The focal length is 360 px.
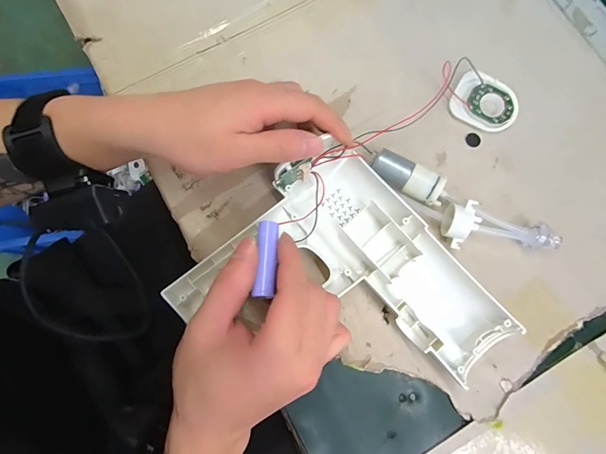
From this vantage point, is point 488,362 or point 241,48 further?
point 241,48

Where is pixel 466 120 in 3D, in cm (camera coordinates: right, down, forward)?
(14.7, -9.5, 32.6)

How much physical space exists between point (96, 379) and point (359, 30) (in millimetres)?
405

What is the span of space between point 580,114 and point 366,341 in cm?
28.5

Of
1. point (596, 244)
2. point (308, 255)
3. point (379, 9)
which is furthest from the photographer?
point (379, 9)

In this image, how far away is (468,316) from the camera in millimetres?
288

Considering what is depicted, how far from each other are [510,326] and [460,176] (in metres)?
0.130

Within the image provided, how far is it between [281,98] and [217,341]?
0.157 meters

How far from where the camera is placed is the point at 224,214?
0.307 meters

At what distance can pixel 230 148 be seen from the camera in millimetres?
235

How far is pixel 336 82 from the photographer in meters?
0.331

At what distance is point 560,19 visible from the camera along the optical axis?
13.95 inches

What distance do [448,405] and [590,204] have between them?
0.212 meters

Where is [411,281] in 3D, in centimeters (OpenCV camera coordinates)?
(8.8, 4.4, 29.3)

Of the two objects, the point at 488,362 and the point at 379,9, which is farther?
the point at 379,9

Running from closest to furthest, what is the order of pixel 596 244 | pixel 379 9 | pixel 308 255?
pixel 308 255
pixel 596 244
pixel 379 9

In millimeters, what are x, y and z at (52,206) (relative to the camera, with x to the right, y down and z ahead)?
(-186, -15, 270)

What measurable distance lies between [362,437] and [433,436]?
0.055m

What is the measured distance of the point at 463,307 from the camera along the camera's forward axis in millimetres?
288

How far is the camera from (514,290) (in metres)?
0.304

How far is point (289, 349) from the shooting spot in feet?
0.660

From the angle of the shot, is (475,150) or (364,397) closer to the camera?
(364,397)

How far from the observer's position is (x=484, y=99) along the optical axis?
1.067ft
